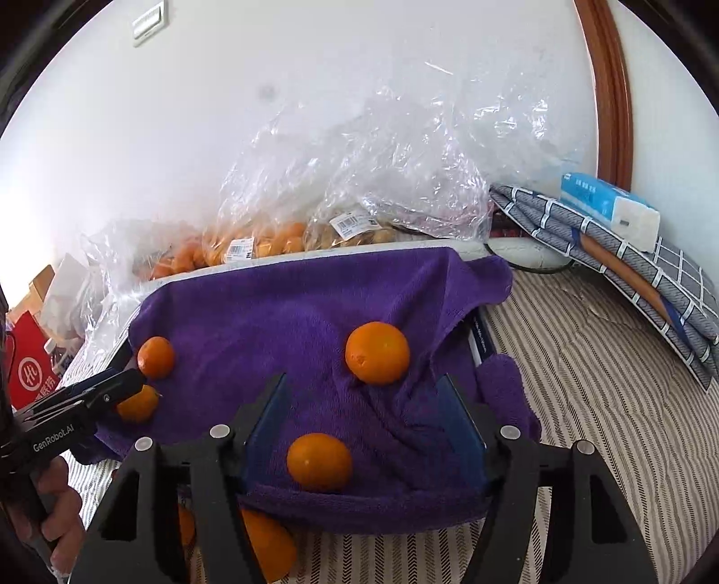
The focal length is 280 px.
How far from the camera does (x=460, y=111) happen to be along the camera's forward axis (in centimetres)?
20.0

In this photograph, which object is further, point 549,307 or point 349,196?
point 349,196

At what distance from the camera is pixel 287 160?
34.1 cm

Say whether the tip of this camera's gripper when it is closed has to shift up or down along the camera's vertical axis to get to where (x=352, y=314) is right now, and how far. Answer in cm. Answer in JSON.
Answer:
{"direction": "up", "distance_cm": 2.9}

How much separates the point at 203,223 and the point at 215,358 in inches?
11.93

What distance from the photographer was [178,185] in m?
0.369

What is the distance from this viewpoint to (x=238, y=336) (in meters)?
0.232

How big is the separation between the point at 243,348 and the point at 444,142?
10.72 inches

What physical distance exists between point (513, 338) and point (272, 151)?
14.94 inches

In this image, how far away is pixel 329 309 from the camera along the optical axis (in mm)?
234

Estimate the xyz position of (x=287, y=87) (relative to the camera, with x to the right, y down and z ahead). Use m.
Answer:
(-0.112, -0.315, 0.295)

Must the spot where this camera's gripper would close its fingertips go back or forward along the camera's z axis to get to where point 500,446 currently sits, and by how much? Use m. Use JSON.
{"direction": "back", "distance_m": 0.062}

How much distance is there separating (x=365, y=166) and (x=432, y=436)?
0.306 m

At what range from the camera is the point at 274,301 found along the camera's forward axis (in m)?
0.260

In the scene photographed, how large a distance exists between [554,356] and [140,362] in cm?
34.6

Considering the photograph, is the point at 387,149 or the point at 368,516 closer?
the point at 368,516

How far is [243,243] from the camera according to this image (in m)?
0.345

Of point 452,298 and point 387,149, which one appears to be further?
point 387,149

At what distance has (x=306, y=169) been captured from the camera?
0.342 meters

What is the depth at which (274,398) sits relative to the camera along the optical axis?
0.306 ft

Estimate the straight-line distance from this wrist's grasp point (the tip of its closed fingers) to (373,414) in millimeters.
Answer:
35

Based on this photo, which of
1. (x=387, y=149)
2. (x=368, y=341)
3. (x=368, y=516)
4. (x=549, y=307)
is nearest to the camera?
(x=368, y=516)

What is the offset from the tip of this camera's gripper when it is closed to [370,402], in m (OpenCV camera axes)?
(0.002, 0.021, 0.029)

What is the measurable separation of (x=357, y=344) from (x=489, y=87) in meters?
0.247

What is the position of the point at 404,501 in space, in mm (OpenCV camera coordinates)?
(15, 77, 88)

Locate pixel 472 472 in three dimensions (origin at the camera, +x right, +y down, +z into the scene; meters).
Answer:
(0.032, 0.049, 0.066)

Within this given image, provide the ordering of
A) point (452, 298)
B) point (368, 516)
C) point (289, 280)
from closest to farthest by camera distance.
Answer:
point (368, 516) → point (452, 298) → point (289, 280)
